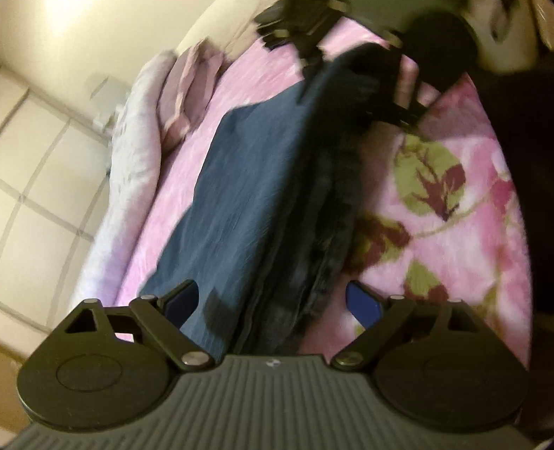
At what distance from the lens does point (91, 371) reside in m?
0.05

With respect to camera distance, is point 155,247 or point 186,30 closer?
point 155,247

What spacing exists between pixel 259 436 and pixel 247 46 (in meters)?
1.15

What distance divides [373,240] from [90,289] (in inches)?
31.18

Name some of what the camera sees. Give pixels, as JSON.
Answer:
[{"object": "folded dark-blue denim jeans", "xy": [264, 192]}]

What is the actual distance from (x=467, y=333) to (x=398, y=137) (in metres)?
0.16

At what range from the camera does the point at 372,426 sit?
3.9 centimetres

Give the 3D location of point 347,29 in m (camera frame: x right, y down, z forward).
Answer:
(0.118, -0.324, 0.335)

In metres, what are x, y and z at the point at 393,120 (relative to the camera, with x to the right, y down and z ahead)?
(0.092, -0.082, 0.181)

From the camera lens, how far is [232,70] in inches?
33.83

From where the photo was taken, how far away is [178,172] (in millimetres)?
704

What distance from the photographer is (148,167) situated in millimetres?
764

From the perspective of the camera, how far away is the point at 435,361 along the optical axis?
5.3 centimetres

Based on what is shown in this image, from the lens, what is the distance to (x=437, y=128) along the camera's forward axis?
152mm

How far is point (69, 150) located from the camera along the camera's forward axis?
1.52 meters

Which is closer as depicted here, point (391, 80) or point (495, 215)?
point (495, 215)

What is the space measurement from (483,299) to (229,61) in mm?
1187

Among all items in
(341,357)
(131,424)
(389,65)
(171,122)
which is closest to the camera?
(131,424)
